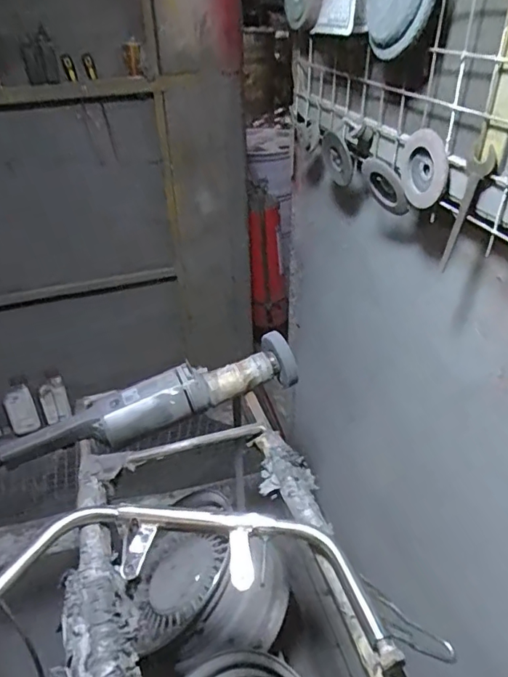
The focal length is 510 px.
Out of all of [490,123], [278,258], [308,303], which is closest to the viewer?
[490,123]

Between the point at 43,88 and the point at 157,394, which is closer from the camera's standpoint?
the point at 157,394

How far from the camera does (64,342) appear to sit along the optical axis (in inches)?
66.83

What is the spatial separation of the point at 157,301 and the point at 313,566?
3.163 ft

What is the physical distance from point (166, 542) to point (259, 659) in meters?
0.39

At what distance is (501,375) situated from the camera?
0.67 meters

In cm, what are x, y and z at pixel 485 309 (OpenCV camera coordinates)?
(31.0, -3.9, 68.1)

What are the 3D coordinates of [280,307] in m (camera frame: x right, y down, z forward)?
(0.097, -0.112, 1.832)

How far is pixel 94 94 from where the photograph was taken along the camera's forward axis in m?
1.35

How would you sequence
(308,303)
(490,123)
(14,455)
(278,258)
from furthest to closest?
(278,258), (308,303), (14,455), (490,123)

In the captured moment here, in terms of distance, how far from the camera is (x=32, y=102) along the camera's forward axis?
132.8cm

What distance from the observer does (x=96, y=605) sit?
639 mm

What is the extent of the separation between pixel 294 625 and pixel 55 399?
1.07 meters

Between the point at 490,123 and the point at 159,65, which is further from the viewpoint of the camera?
the point at 159,65

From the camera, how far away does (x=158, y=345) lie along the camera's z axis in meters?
1.80

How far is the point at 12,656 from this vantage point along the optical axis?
4.680ft

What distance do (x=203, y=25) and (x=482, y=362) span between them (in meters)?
1.18

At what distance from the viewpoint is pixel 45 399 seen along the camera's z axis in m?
1.75

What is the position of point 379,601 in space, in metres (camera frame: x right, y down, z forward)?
(0.163, 0.340, 0.655)

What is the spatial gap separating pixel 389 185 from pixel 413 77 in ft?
0.46

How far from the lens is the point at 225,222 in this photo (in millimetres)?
1610

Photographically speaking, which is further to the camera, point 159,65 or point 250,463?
point 250,463

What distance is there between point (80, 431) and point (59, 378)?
95.4 cm
